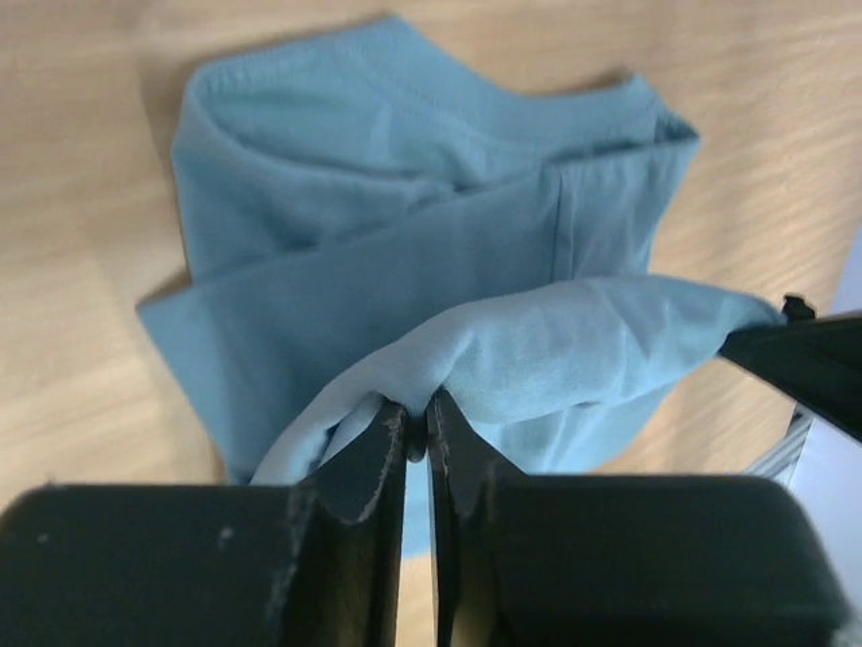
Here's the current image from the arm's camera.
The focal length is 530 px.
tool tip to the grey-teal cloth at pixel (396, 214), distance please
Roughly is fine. 11cm
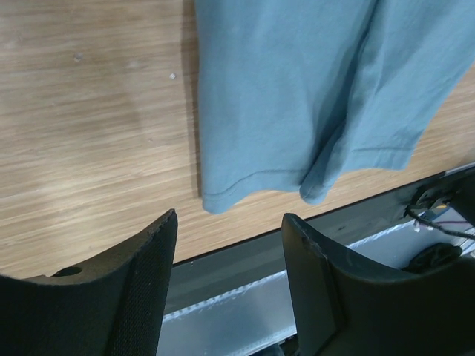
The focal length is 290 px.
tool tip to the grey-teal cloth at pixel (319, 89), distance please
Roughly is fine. 11cm
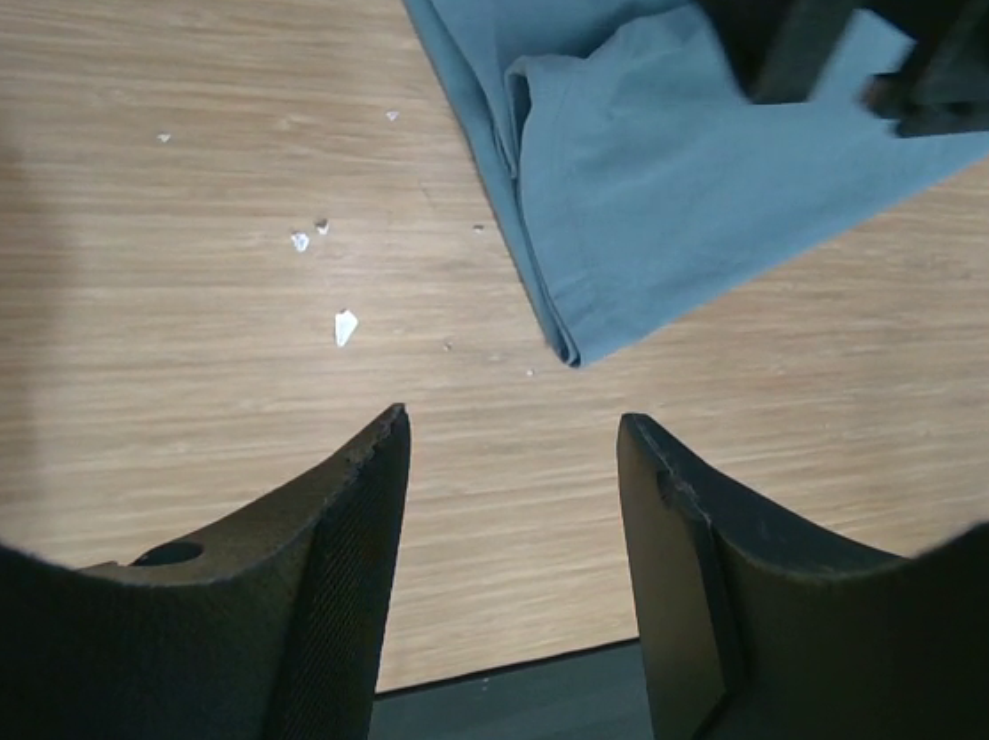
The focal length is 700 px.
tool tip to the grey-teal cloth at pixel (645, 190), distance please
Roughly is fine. 19cm
